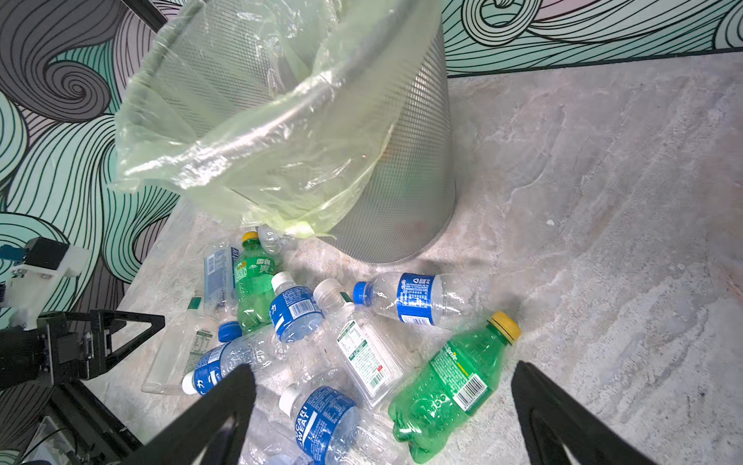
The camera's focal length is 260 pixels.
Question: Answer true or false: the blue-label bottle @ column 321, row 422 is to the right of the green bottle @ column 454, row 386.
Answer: False

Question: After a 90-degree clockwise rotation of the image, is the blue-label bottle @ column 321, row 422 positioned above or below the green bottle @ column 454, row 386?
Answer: Above

